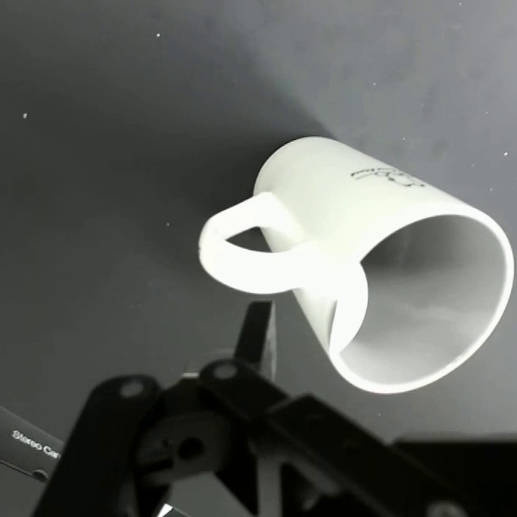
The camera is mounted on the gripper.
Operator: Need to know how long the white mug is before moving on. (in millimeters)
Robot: 142 mm
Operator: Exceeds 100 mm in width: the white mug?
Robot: no
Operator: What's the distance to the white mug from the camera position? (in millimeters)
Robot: 289 mm
